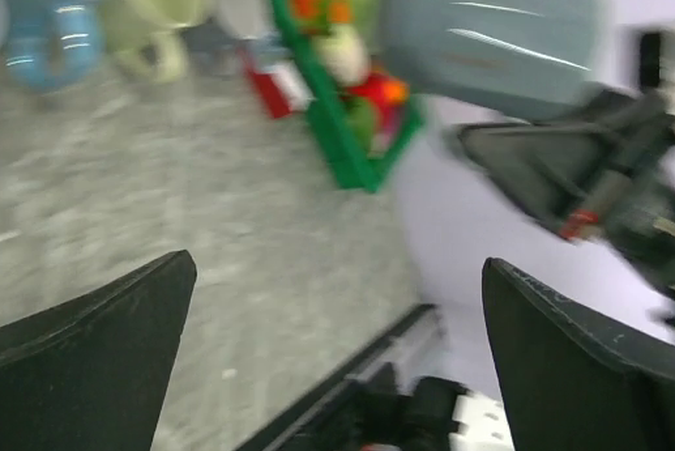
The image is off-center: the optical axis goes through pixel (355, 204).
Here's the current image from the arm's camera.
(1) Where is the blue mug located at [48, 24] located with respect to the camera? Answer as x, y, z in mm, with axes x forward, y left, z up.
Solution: (330, 201, 118)
